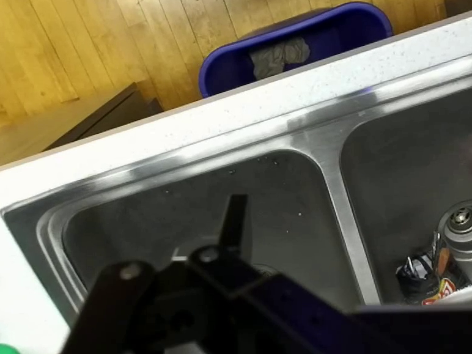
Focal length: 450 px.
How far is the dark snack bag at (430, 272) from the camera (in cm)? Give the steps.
Physical span ≈ 9.8 cm
Opposite edges: (402, 292), (452, 258)
Apparent span = √((452 - 402)² + (292 - 258)²) = 60 px
Depth = focal length · physical span / apparent span = 450 · 9.8 / 60 = 73.5 cm
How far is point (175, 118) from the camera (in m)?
0.524
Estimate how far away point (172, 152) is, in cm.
53.9
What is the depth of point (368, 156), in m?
0.679
